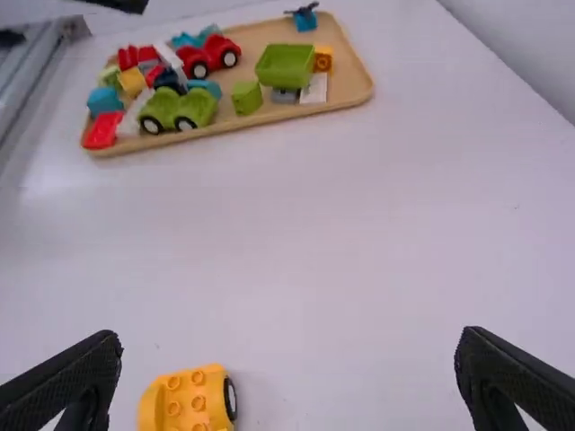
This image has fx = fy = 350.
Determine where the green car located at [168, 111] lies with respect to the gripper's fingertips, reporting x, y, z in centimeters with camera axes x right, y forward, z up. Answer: (-14.7, 33.3, 16.7)
